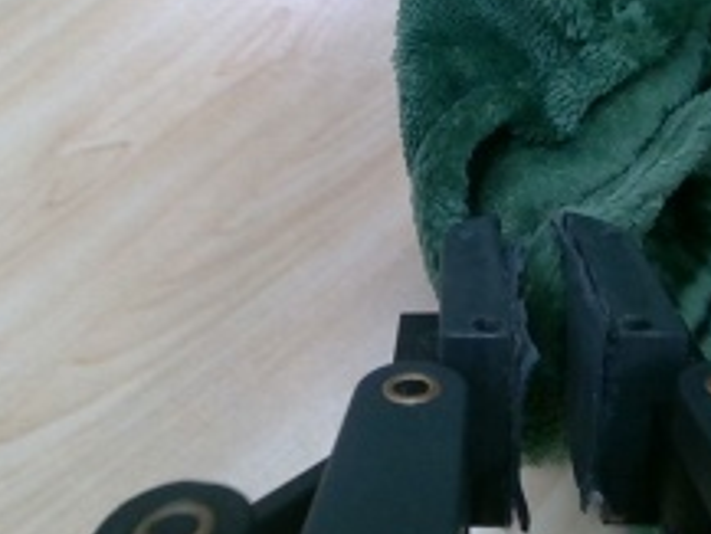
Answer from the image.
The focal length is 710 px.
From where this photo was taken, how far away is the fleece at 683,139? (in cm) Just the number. 10.6
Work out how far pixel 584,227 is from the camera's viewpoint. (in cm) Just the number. 9.1
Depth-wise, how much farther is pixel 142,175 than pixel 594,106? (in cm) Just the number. 13.5
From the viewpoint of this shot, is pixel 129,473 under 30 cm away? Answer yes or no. Yes.
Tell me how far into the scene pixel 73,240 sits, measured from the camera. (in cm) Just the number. 23.5
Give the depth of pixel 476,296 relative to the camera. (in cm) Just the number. 8.1
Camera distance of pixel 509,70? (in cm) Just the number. 11.1
